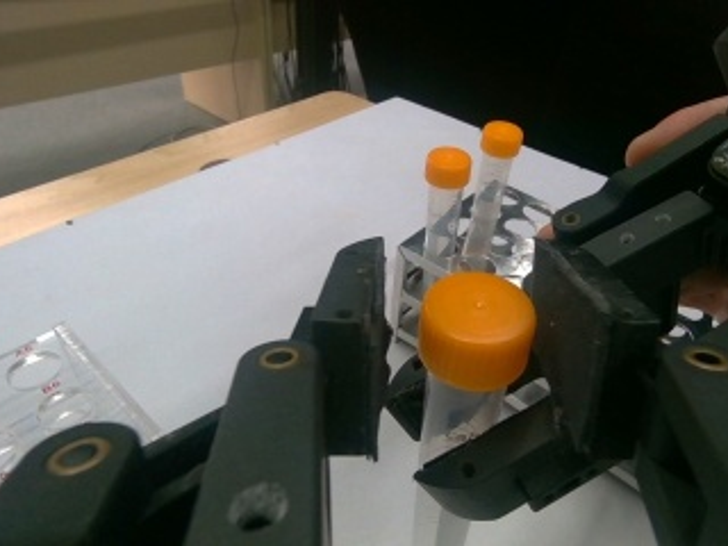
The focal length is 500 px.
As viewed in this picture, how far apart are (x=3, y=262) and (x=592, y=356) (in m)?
0.389

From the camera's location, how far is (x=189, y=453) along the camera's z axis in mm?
74

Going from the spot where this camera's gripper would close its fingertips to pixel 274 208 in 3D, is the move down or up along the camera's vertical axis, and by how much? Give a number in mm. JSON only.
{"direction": "up", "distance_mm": 55}

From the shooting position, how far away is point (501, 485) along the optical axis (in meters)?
0.097

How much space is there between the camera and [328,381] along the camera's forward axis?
8.0 cm

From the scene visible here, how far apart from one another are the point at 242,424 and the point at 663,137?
5.94 inches

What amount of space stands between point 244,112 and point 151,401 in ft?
5.745

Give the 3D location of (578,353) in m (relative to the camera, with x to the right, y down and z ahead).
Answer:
(0.033, 0.012, 0.074)

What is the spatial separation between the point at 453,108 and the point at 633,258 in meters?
1.280

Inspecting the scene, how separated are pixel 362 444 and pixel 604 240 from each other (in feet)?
0.273

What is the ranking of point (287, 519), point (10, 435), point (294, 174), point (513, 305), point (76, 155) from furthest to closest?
point (76, 155) → point (294, 174) → point (10, 435) → point (513, 305) → point (287, 519)

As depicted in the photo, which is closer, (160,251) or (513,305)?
(513,305)

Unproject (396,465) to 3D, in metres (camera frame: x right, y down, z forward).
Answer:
(0.017, 0.095, 0.244)

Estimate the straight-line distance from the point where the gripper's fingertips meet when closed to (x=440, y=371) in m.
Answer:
0.034

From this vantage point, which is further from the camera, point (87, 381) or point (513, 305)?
point (87, 381)

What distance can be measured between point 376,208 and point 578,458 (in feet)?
1.113

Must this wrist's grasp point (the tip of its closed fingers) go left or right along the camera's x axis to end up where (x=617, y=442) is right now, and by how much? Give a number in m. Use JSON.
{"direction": "right", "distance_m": 0.019}

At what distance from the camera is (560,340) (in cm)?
8.1

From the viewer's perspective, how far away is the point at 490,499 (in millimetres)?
98

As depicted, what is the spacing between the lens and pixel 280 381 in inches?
2.74

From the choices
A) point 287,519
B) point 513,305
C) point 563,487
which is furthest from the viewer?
point 563,487

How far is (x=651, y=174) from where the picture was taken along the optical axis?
0.399 feet

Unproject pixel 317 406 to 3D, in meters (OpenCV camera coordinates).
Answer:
(-0.006, 0.017, 0.065)

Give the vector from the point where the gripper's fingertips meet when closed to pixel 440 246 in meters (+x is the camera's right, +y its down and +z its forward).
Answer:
(0.020, -0.016, 0.144)

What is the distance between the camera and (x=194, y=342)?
0.301 metres

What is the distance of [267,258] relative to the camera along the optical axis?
364 mm

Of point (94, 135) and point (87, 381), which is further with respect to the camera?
point (94, 135)
